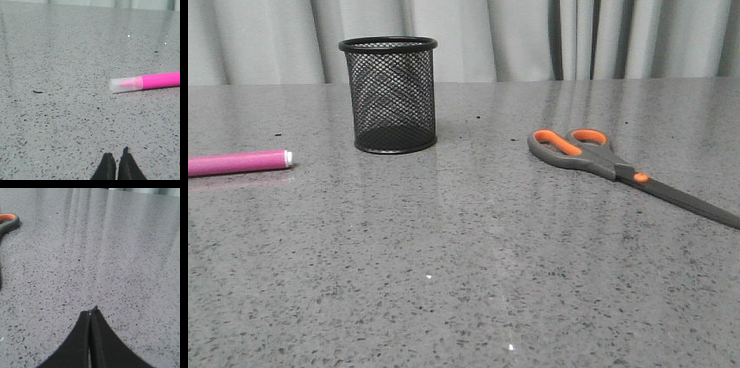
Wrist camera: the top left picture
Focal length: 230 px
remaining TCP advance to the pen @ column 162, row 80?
Approximately 15.6 centimeters.
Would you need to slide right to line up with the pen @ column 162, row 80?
Yes.
